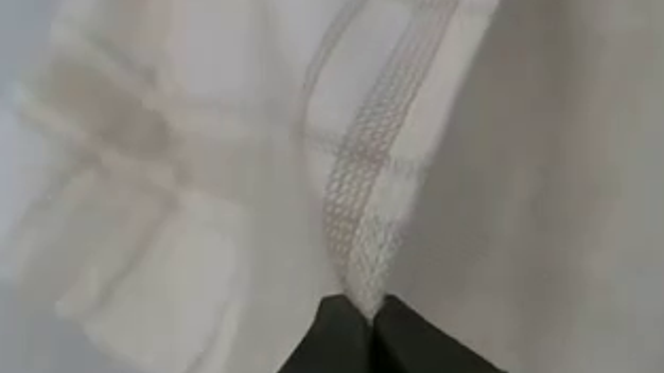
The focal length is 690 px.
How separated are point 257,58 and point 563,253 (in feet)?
0.40

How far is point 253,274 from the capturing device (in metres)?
0.24

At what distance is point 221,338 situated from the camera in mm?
236

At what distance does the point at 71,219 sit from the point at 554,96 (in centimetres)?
17.7

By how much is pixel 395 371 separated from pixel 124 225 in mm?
190

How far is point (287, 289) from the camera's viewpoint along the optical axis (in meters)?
0.23

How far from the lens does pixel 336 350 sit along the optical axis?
0.08 meters

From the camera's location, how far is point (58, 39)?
0.26 meters

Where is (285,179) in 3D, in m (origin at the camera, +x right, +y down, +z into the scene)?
(-0.016, -0.002, 0.234)

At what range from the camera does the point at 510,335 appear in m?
0.22

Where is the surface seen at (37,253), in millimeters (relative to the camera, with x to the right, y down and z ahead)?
(-111, 25, 252)

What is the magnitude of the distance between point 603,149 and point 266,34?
119 mm

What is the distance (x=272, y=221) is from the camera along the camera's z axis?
0.23m

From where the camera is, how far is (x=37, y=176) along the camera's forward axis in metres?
0.26

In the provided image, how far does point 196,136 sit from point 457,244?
99 millimetres

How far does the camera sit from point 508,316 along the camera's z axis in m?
0.23

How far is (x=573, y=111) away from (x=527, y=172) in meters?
0.03

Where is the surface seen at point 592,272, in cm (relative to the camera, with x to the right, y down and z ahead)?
(8.3, 2.7, 22.2)
